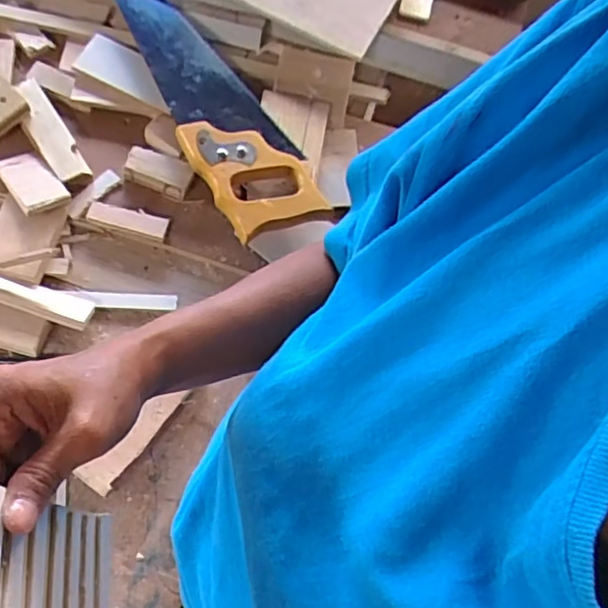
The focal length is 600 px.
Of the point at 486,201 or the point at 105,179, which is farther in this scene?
the point at 105,179

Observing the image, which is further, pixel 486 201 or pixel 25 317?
pixel 25 317

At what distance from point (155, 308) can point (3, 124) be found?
252mm

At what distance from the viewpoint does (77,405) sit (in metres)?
0.240

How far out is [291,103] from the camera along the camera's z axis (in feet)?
2.298

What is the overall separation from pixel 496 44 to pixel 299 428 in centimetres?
67.7

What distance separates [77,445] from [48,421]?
19 millimetres

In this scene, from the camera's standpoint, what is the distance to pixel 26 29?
0.700 metres

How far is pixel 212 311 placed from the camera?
0.335m

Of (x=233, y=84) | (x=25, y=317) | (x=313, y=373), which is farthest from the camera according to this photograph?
(x=233, y=84)

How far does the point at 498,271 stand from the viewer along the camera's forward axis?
0.241 meters

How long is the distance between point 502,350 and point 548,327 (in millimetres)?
16

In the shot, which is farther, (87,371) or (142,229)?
(142,229)

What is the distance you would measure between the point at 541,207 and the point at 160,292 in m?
0.410

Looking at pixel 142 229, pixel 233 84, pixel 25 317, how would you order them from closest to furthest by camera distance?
pixel 25 317 < pixel 142 229 < pixel 233 84

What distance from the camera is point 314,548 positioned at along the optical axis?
0.269m

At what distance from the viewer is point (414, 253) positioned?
11.18 inches

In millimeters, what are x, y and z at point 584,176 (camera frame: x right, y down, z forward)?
(89, -39, 235)

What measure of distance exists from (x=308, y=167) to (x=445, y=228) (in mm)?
397

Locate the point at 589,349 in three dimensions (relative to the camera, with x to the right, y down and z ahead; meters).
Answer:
(0.085, 0.017, 0.209)

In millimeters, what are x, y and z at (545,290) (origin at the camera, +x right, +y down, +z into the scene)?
(77, -1, 225)

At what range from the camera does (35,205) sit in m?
0.558

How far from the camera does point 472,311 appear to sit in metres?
0.243
